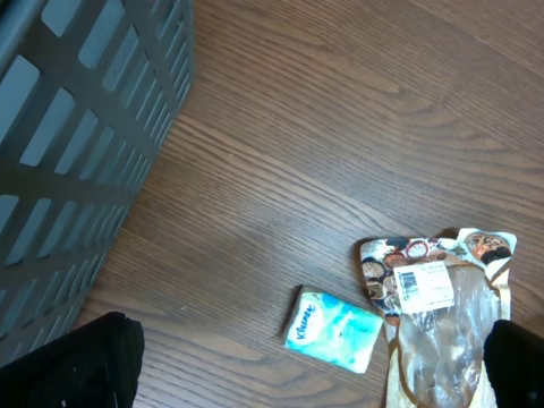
Seen from the wrist camera, the grey basket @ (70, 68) is offset from the fingertips by 3 inches left.
In this image, the glossy teal tissue pack sits on the gripper's right.
The along-axis distance from the fingertips to the glossy teal tissue pack works out to 6 inches.
To line the gripper up with the grey basket in its own frame, it must move 2 inches up.
